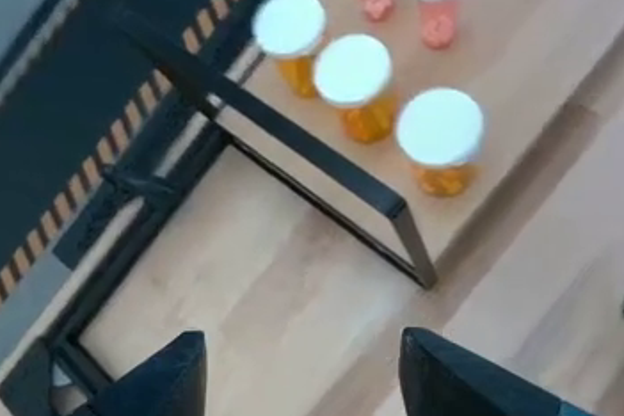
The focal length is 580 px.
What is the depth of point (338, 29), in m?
0.424
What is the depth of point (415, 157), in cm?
31.3
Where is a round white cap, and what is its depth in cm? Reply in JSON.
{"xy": [440, 128], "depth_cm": 31.2}
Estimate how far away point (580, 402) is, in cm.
35.6
